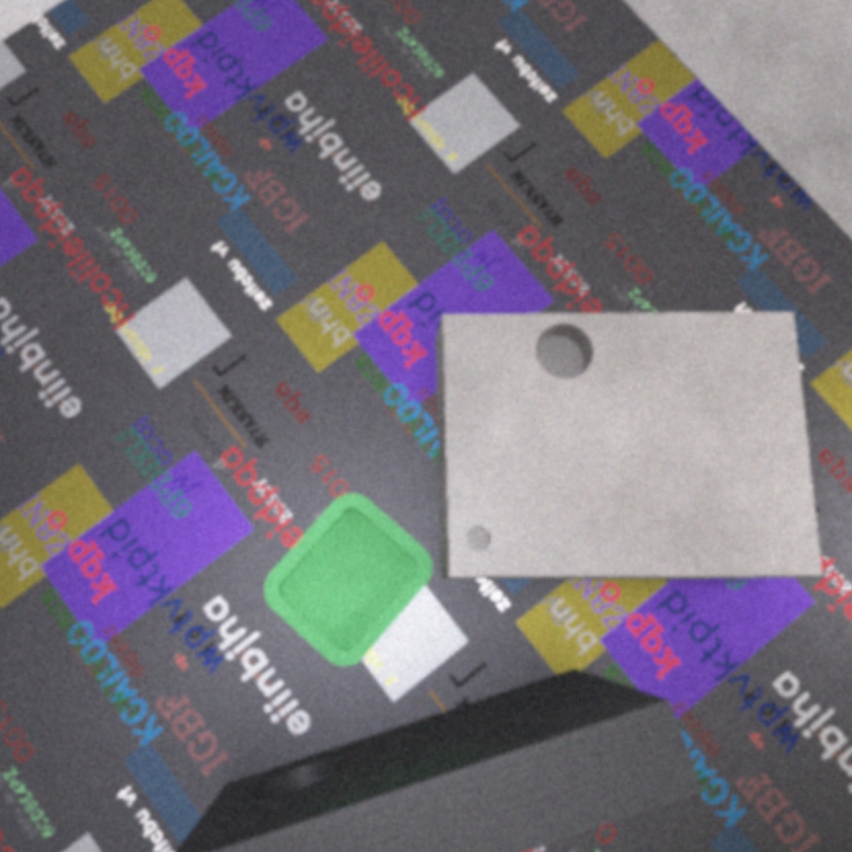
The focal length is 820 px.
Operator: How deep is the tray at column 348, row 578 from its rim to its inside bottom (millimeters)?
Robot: 10
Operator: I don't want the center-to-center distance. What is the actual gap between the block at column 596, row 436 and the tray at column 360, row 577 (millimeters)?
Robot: 6
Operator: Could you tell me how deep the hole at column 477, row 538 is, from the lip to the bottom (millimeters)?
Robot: 6
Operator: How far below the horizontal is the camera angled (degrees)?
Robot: 77
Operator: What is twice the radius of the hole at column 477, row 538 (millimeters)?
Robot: 13
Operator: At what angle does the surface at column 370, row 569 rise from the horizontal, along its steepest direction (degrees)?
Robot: 0
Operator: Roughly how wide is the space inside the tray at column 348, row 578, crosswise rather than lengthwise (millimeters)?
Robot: 50
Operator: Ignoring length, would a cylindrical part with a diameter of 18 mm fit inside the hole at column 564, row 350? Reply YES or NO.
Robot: YES
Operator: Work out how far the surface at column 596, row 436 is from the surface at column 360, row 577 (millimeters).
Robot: 144
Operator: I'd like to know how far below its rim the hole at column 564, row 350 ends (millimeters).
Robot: 20
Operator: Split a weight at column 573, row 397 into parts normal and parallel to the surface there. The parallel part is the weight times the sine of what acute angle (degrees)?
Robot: 0
